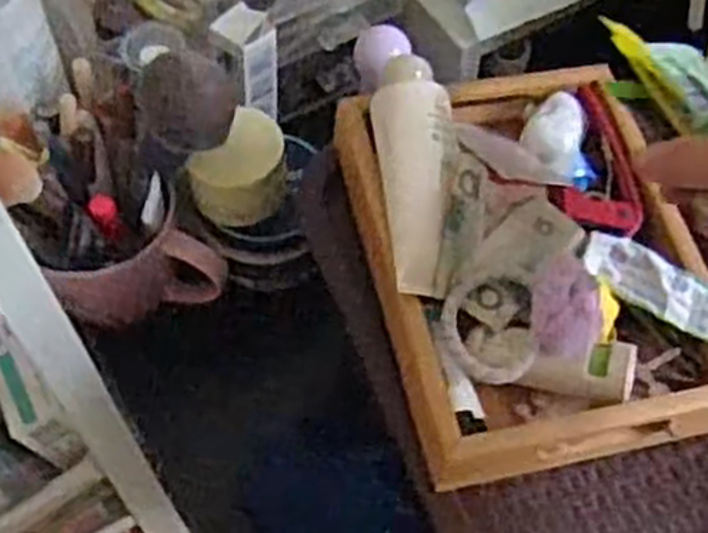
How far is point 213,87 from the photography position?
0.543 m

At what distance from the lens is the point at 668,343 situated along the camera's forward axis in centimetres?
48.6

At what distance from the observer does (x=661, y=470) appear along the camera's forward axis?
1.572ft

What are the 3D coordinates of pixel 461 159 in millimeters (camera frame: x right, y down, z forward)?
(52, -51, 490)

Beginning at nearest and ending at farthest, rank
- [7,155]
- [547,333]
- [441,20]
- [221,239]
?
1. [547,333]
2. [7,155]
3. [221,239]
4. [441,20]

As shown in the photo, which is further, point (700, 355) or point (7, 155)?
point (7, 155)

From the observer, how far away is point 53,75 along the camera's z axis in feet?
2.003

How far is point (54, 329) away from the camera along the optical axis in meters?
0.519

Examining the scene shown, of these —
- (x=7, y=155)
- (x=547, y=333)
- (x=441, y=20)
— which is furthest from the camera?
(x=441, y=20)

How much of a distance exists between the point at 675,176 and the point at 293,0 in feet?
1.167

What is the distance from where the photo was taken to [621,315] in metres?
0.491

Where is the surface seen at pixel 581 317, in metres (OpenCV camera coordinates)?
(0.100, 0.023, 0.449)

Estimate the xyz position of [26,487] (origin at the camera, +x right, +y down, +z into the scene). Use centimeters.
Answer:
(-19.5, 13.2, 62.1)

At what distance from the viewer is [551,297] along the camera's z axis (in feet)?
1.465

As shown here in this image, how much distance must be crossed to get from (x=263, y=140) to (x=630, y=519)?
0.289m

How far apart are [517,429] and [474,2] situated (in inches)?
13.96

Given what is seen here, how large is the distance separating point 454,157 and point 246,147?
0.151 meters

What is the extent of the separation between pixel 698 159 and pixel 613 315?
109 millimetres

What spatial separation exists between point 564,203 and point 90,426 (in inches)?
11.72

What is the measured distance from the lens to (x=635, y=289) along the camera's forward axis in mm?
483

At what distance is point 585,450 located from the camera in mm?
456

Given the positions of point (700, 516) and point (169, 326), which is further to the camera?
point (169, 326)

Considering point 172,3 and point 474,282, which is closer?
point 474,282
